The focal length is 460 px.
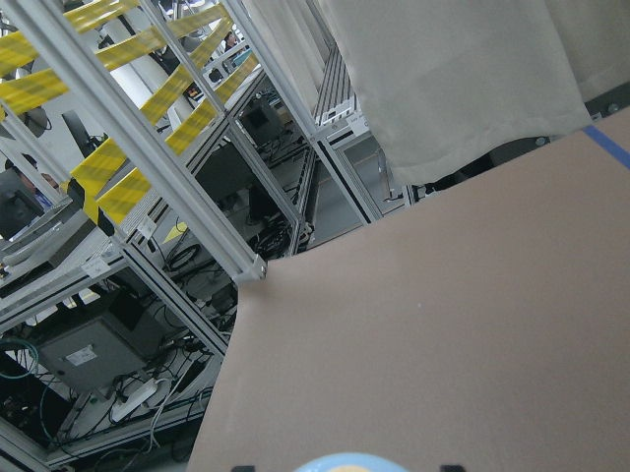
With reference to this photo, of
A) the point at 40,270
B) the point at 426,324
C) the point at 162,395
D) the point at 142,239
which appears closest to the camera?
the point at 426,324

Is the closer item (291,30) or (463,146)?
(463,146)

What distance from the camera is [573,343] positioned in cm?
27.9

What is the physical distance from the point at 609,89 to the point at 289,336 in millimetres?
926

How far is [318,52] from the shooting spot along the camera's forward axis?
1699 millimetres

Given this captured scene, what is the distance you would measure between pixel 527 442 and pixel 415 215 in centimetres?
28.0

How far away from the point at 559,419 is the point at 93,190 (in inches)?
52.09

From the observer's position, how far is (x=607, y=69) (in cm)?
94.3

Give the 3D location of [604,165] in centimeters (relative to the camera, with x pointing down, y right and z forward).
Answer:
(-6.2, 24.8, 38.9)

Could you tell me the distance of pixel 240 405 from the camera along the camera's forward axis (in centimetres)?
41.0

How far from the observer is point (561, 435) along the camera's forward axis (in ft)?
0.792

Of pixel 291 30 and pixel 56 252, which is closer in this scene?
pixel 291 30

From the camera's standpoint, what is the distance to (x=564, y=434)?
24.1cm

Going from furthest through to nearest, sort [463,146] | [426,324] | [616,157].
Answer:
[463,146] → [616,157] → [426,324]

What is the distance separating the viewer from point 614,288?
11.52 inches

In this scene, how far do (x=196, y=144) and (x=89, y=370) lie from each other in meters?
1.088

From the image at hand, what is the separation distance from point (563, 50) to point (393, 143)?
1.210ft

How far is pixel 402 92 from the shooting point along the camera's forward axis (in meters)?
0.977

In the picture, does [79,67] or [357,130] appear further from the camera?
[357,130]

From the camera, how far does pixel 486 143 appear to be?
1027mm

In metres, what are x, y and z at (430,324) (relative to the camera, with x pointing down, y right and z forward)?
(0.068, 0.091, 0.358)

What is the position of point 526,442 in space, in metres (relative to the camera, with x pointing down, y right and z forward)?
(0.112, 0.115, 0.248)

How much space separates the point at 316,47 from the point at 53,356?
167.2 cm
